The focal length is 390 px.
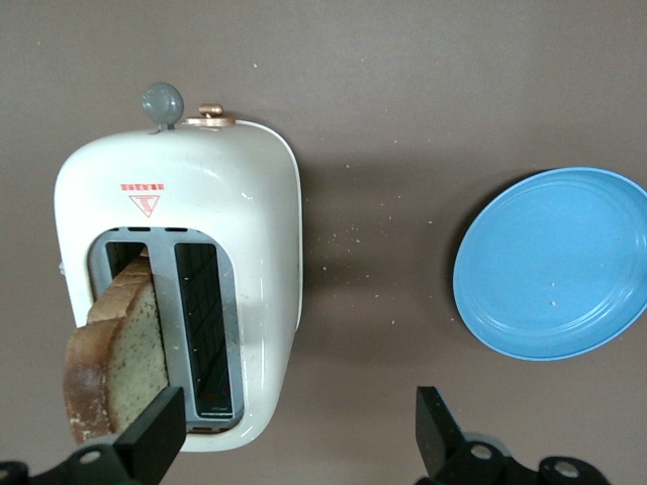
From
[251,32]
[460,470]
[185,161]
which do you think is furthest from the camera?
[251,32]

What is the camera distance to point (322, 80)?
343mm

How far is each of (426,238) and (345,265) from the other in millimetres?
85

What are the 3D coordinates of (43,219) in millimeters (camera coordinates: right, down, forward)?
(-287, -27, 394)

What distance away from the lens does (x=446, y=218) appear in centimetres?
38.1

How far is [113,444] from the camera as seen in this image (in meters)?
0.114

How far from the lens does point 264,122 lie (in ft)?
1.168

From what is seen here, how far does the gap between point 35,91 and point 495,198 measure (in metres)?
0.427

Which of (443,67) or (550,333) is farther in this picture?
(550,333)

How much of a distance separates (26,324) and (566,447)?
64.7 cm

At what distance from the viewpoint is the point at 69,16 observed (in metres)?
0.332

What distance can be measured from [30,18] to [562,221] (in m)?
0.511

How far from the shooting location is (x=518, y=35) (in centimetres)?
32.7

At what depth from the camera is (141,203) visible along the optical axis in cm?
21.7

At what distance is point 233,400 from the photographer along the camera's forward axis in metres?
0.264

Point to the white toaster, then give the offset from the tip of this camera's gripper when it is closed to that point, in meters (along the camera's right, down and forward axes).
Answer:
(253, 233), offset (-0.032, -0.070, 0.061)

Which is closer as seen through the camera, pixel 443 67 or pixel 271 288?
pixel 271 288

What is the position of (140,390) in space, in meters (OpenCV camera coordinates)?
(-0.107, 0.082, 0.223)
